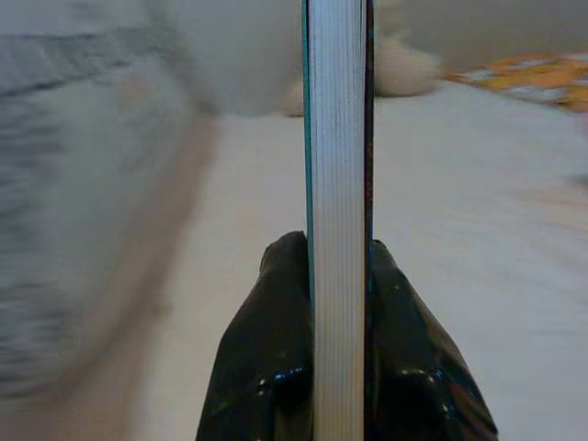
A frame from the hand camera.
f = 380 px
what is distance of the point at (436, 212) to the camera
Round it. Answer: Close to 53 cm.
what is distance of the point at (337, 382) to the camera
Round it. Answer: Close to 6 cm.
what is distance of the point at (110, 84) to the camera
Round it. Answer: Close to 54 cm.
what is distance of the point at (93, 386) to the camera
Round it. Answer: Close to 31 cm.
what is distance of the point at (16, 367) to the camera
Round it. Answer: Close to 25 cm.
